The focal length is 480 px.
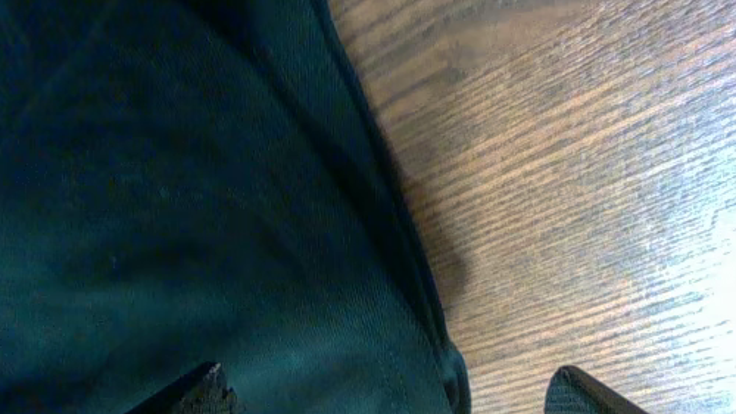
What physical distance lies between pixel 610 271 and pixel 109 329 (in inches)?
6.44

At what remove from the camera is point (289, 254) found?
13.9 centimetres

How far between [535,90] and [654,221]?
0.04m

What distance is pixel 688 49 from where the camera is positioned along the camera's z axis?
0.324 ft

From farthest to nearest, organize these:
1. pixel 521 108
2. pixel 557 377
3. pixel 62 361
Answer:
pixel 62 361
pixel 521 108
pixel 557 377

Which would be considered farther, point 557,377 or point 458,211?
point 458,211

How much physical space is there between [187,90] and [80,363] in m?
0.12

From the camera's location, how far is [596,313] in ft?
0.40

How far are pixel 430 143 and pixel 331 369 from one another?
0.246 feet

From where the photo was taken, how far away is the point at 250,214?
5.50 inches

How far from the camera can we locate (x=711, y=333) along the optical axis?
113mm

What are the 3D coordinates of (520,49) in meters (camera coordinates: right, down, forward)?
(0.035, -0.036, 0.109)

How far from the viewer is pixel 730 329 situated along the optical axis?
0.11m

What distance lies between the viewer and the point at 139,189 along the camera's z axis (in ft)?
0.49

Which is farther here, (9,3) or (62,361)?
(62,361)

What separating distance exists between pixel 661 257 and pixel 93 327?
183 millimetres

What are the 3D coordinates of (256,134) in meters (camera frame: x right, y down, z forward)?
(-0.030, -0.020, 0.132)

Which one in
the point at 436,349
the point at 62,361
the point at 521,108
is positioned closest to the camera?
the point at 521,108

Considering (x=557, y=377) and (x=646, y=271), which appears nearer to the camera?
(x=557, y=377)

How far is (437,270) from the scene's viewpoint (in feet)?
0.43

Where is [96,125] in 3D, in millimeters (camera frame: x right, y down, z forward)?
(-82, -25, 148)

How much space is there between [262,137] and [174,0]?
0.04 m

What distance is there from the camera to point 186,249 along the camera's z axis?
15.0 centimetres
